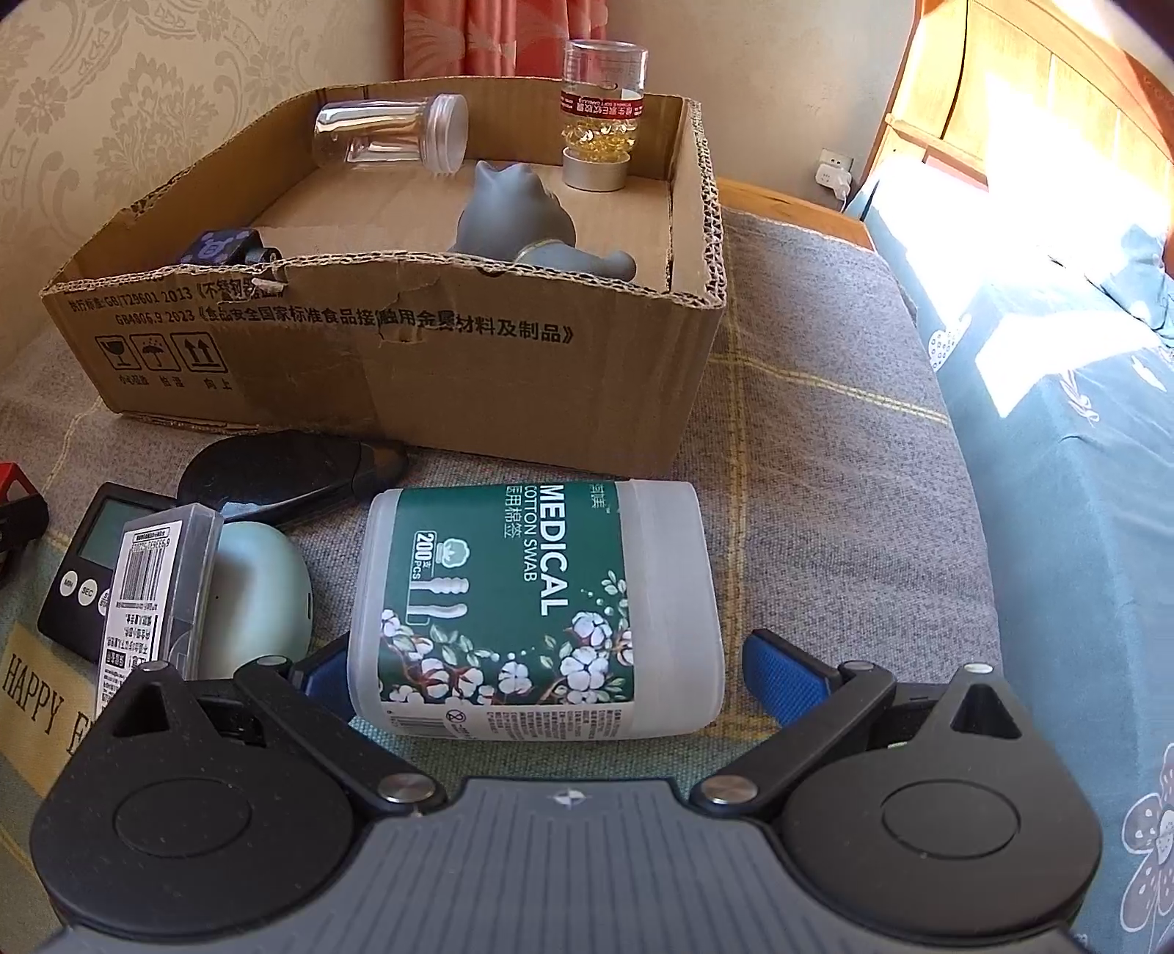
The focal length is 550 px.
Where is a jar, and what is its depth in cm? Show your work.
Pixel: (515, 610)
Opposite edges: (354, 610), (716, 610)
Size in the image = 716 − 354 = 362 px
Physical size ≈ 8.1 cm
Distance = focal length × physical size ÷ size in the image = 550 × 8.1 ÷ 362 = 12.3 cm
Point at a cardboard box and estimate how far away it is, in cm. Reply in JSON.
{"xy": [373, 332], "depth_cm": 13.9}
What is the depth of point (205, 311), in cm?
13.4
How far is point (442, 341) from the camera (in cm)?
14.0
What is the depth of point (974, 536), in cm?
18.6
